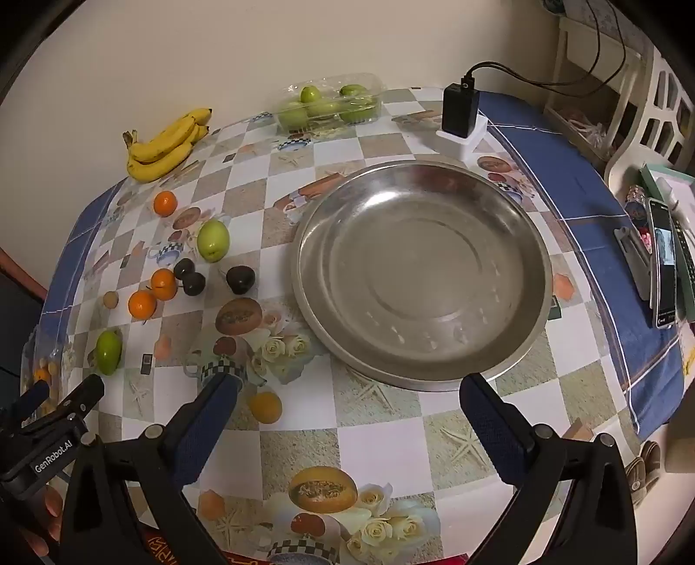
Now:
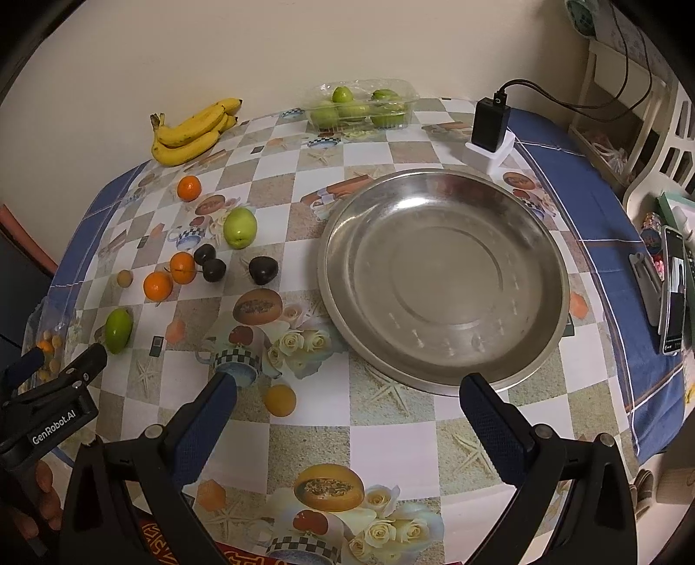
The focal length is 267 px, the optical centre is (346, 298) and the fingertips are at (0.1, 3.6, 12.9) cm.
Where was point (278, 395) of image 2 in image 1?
[264, 402]
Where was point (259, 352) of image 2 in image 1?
[243, 361]
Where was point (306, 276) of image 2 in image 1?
[283, 281]
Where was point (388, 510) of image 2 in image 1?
[382, 508]
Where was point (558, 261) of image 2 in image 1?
[538, 243]
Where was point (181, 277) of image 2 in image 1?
[163, 293]
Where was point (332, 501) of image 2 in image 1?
[327, 503]
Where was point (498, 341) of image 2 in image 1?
[481, 330]
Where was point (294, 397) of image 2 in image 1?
[279, 403]
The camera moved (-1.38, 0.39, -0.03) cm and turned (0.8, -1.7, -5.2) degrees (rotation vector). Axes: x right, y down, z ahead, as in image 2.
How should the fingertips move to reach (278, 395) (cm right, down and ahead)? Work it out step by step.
Same point in image 1: (264, 402)
Lens distortion: too large to triangulate
Depth ~ 19.3 cm
Right of the camera ~ -5.2 cm
Down from the camera ~ 7.5 cm
Offset = (right, down, depth) - fingertips = (-5.2, 7.5, 19.3) - (0.1, 3.6, 12.9) = (-5.3, 3.9, 6.4) cm
Between the fingers? no
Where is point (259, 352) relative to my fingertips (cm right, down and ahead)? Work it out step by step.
Same point in image 1: (243, 361)
Lens distortion: too large to triangulate
Depth ~ 22.6 cm
Right of the camera ~ -7.8 cm
Down from the camera ~ 4.8 cm
Offset = (right, down, depth) - fingertips = (-7.8, 4.8, 22.6) - (0.1, 3.6, 12.9) = (-7.9, 1.2, 9.7) cm
Between the fingers? no
